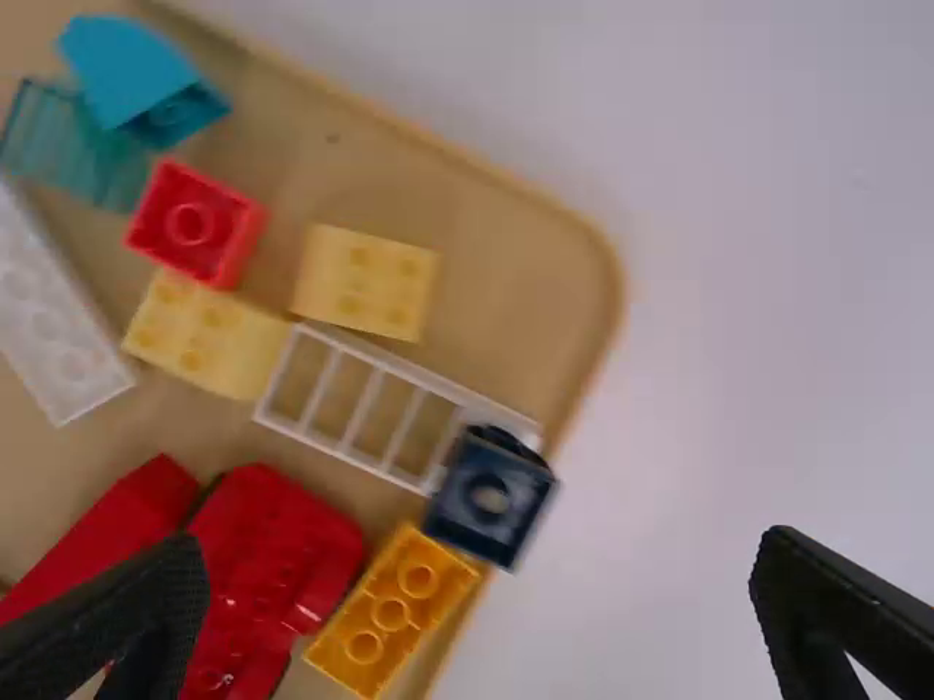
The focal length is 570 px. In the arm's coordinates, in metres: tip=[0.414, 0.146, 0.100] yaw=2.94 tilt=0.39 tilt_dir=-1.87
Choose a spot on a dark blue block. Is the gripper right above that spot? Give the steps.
Dark blue block: pixel (491, 496)
Spot straight below the gripper: (471, 450)
Gap right in the picture ≈ 0.006 m
Gap up in the picture ≈ -0.015 m
Picture right, in the arm's axes = (cos(yaw), sin(yaw)) = (cos(2.94), sin(2.94)) = (-0.980, 0.200)
Picture up, in the arm's axes = (-sin(yaw), cos(yaw)) = (-0.200, -0.980)
Move = gap right × picture right + gap up × picture up = 0.006 × (-0.980, 0.200) + (-0.015) × (-0.200, -0.980) = (-0.003, 0.016) m
Target = tip + move = (0.414, 0.146) + (-0.003, 0.016) = (0.411, 0.162) m
Length of the move = √((-0.003)² + 0.016²) = 0.016 m
Lined up (within 0.02 m)? 0.016 < 0.02, so yes
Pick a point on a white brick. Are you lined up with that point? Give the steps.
White brick: pixel (56, 306)
Spot straight below the gripper: (471, 450)
Gap right in the picture ≈ -0.145 m
Gap up in the picture ≈ 0.045 m
Picture right, in the arm's axes = (cos(yaw), sin(yaw)) = (cos(2.94), sin(2.94)) = (-0.980, 0.200)
Picture up, in the arm's axes = (-sin(yaw), cos(yaw)) = (-0.200, -0.980)
Move = gap right × picture right + gap up × picture up = -0.145 × (-0.980, 0.200) + 0.045 × (-0.200, -0.980) = (0.133, -0.073) m
Target = tip + move = (0.414, 0.146) + (0.133, -0.073) = (0.547, 0.073) m
Length of the move = √(0.133² + (-0.073)²) = 0.152 m
Lined up (within 0.02 m)? 0.152 ≥ 0.02, so no
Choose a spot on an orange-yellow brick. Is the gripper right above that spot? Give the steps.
Orange-yellow brick: pixel (390, 610)
Spot straight below the gripper: (471, 450)
Gap right in the picture ≈ -0.029 m
Gap up in the picture ≈ -0.066 m
Picture right, in the arm's axes = (cos(yaw), sin(yaw)) = (cos(2.94), sin(2.94)) = (-0.980, 0.200)
Picture up, in the arm's axes = (-sin(yaw), cos(yaw)) = (-0.200, -0.980)
Move = gap right × picture right + gap up × picture up = -0.029 × (-0.980, 0.200) + (-0.066) × (-0.200, -0.980) = (0.042, 0.059) m
Target = tip + move = (0.414, 0.146) + (0.042, 0.059) = (0.456, 0.205) m
Length of the move = √(0.042² + 0.059²) = 0.072 m
Lined up (within 0.02 m)? 0.072 ≥ 0.02, so no
